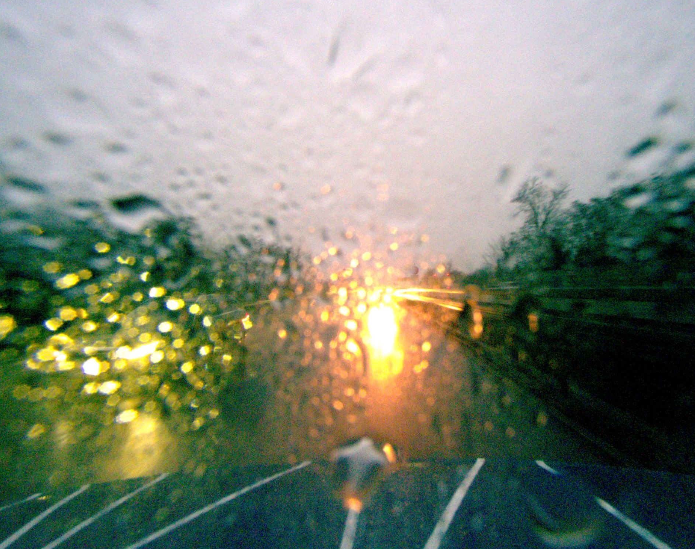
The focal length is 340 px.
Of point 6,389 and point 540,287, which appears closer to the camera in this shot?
point 6,389

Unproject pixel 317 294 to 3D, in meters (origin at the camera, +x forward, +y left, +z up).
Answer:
(60.95, 5.39, -3.78)

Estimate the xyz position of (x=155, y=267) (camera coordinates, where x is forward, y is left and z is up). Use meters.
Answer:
(23.72, 12.96, 0.39)

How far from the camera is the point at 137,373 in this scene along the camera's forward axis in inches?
215

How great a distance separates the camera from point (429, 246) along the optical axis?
29.3 m

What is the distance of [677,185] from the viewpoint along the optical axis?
26.3 metres

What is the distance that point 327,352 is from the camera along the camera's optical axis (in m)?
8.80

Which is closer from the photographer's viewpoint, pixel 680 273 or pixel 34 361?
pixel 34 361

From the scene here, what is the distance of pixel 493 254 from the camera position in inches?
2313

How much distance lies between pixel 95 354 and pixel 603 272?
109 ft

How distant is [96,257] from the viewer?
54.0ft

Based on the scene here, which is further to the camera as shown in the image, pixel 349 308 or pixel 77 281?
pixel 349 308

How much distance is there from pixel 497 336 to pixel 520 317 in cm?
134

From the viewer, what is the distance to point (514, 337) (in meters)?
9.02

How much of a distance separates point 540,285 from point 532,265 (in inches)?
418

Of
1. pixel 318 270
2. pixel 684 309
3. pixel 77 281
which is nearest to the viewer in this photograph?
pixel 684 309

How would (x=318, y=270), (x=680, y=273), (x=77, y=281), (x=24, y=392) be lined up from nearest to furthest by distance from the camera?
1. (x=24, y=392)
2. (x=77, y=281)
3. (x=680, y=273)
4. (x=318, y=270)

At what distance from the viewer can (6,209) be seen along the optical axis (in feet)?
42.3

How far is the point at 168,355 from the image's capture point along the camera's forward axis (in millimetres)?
5792

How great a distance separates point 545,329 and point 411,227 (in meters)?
23.8

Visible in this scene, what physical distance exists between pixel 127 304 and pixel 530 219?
46.8 m

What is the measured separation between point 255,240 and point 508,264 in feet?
141

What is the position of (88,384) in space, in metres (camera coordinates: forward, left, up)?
(5.30, 3.92, -1.69)
